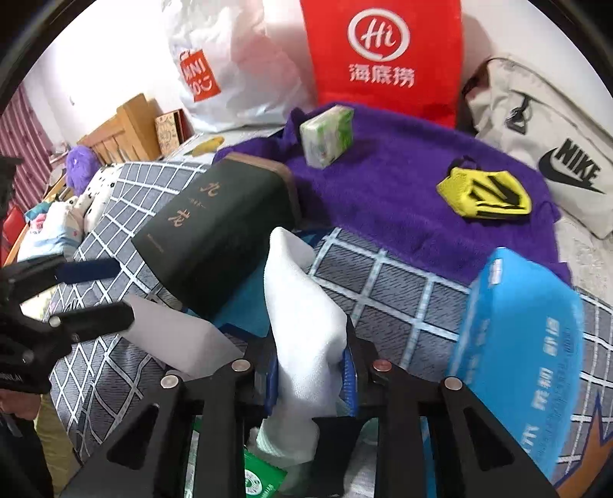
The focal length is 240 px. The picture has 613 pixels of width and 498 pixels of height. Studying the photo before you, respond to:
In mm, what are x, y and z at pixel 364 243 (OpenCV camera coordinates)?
(43, -14, 187)

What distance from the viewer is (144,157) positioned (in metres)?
0.702

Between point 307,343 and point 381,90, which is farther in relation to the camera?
point 381,90

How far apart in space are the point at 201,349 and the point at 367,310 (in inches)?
4.25

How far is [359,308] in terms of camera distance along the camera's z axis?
15.7 centimetres

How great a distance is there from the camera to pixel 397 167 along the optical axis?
24.2 cm

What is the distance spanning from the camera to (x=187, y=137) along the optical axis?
0.665 meters

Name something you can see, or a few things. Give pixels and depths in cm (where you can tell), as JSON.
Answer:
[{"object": "white sock", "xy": [302, 307], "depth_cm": 9.2}, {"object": "blue tissue box", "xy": [525, 345]}]

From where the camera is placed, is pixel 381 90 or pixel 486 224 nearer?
pixel 486 224

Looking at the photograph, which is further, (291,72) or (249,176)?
(291,72)

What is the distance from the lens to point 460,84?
0.665 feet

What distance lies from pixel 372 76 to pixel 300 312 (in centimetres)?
34.4

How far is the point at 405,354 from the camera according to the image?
13.5 centimetres

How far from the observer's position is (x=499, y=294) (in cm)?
9.3

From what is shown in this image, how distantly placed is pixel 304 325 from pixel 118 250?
0.292 metres

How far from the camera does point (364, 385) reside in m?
0.070

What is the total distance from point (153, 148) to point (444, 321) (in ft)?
3.295

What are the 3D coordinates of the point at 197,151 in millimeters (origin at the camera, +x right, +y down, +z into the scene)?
(-203, -195, 353)
